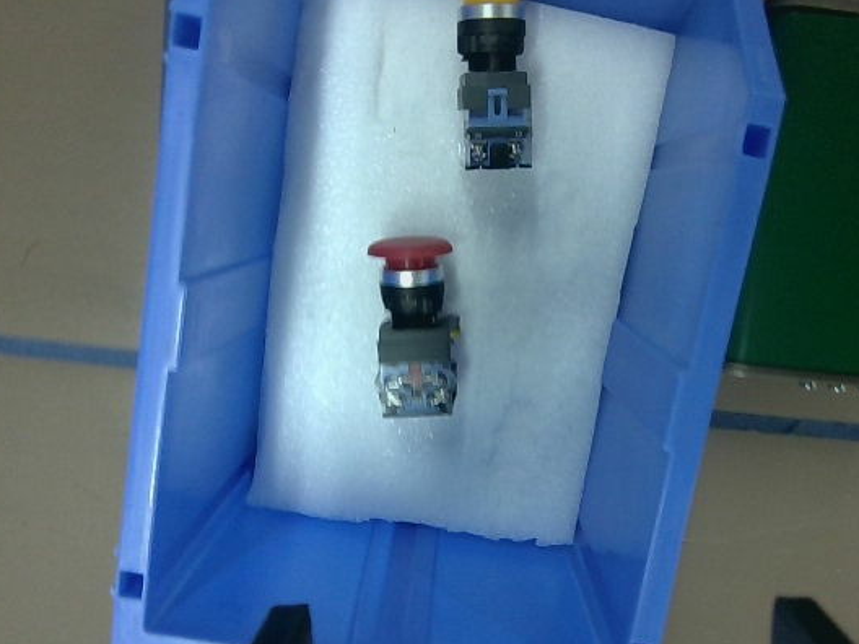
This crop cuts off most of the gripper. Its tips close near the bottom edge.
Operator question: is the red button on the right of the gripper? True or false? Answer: False
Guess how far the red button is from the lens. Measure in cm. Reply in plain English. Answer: It's 32.7 cm away.
